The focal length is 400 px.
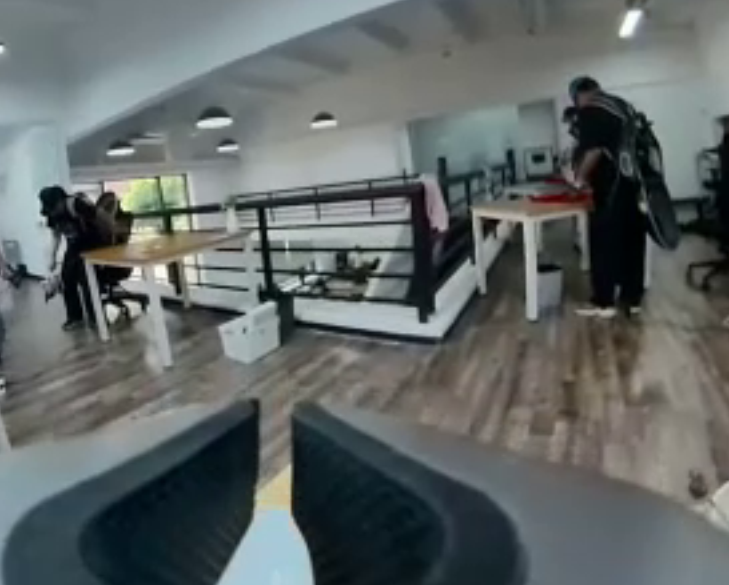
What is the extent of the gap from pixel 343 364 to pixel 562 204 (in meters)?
1.948

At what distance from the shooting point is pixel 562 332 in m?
2.619

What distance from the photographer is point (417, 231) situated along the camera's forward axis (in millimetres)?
2660

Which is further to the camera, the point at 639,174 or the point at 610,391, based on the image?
the point at 639,174

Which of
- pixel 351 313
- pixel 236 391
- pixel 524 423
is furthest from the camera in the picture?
pixel 351 313

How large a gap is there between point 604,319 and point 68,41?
21.699 feet

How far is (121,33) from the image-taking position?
127.85 inches

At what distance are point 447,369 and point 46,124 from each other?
545.4 cm

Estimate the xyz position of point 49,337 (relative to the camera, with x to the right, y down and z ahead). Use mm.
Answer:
(-2844, 556, 3049)

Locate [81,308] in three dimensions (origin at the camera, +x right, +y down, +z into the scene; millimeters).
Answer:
(-2748, 271, 3386)

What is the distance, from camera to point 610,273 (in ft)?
8.883

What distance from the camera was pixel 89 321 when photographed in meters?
3.405

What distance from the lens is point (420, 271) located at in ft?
9.022

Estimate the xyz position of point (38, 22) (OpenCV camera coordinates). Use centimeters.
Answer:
(-407.0, -332.5, 325.4)

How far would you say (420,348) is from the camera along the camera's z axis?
265.8 centimetres

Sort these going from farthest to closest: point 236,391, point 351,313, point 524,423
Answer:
point 351,313 > point 236,391 > point 524,423

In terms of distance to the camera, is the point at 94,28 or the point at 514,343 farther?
the point at 94,28

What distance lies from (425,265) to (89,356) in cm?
259.0

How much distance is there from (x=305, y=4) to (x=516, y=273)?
3.096m

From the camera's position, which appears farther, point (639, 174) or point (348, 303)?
point (348, 303)

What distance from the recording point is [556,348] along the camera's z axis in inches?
95.66

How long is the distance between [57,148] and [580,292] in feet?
20.184

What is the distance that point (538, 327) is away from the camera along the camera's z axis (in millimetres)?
2750
